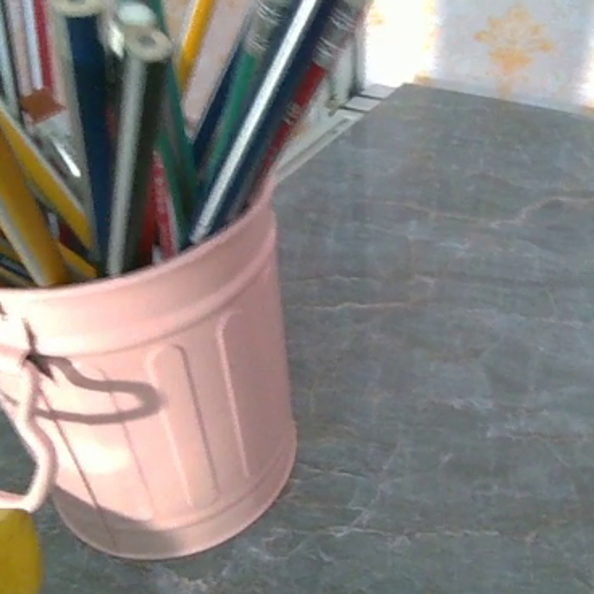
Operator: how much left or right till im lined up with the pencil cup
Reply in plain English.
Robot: Something like 51 millimeters left.
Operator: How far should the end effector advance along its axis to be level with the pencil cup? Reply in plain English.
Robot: 65 millimeters forward.
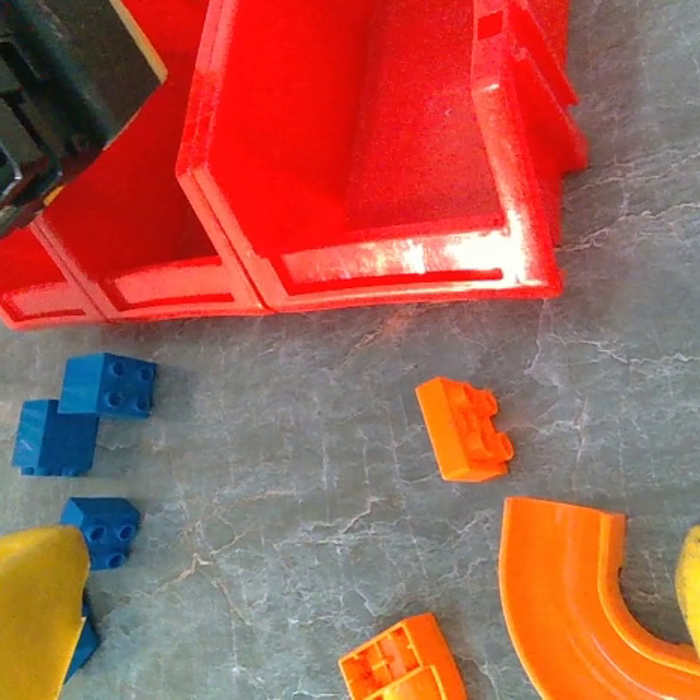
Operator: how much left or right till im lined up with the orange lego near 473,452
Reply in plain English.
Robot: Something like 28 millimeters right.
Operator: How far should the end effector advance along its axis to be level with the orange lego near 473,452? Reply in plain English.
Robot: 78 millimeters forward.
